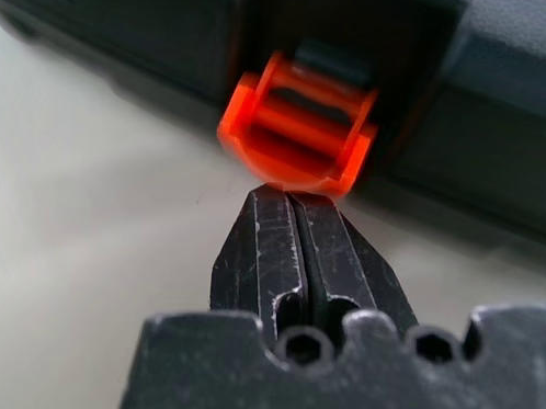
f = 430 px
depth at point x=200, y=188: 0.118 metres.
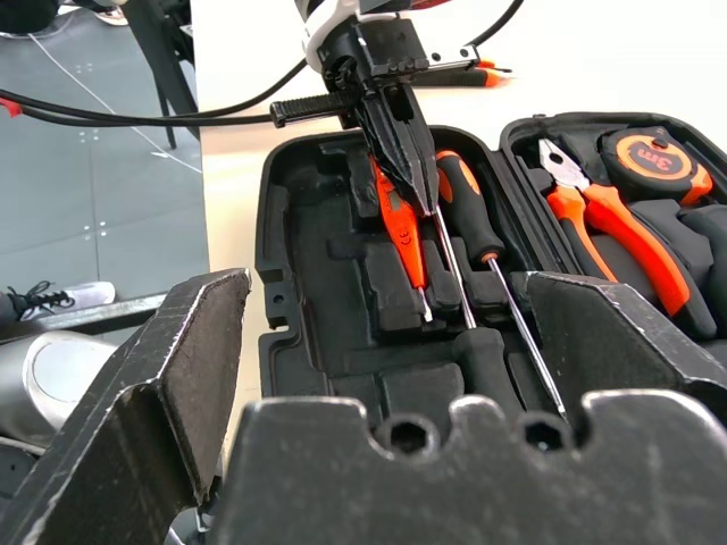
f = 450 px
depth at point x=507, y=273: 0.239 metres.
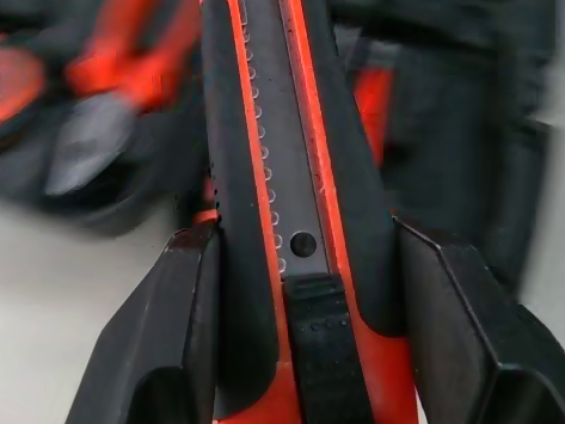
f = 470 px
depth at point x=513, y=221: 0.191 metres.
